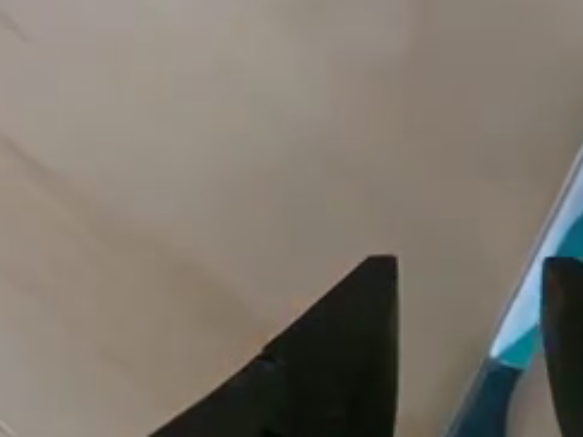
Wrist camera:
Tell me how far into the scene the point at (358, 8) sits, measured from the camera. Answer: 0.121 m
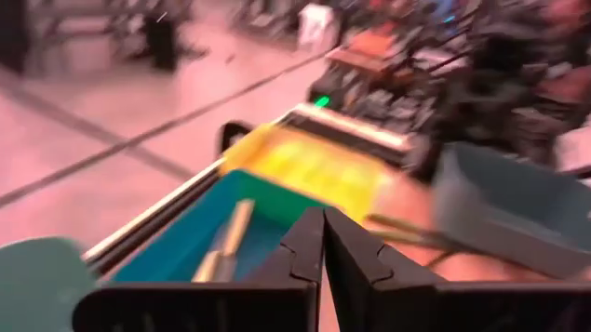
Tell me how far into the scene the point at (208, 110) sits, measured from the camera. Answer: 2.741 m
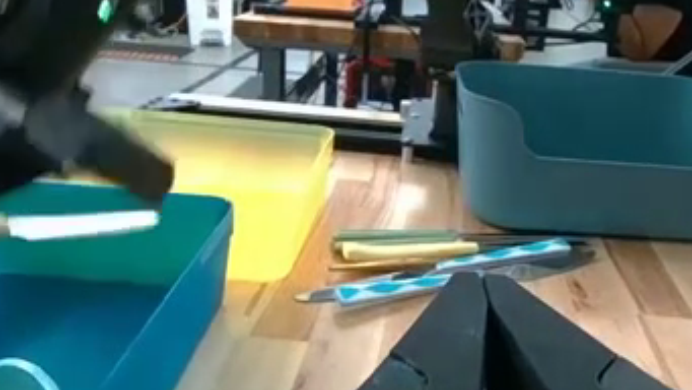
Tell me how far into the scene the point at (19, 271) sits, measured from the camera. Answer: 0.487 m
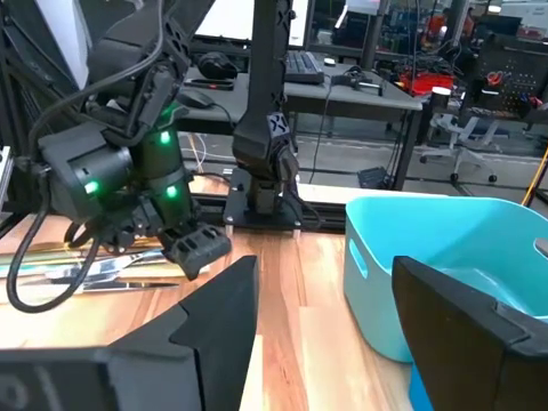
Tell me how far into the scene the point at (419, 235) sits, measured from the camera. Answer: 0.515 m
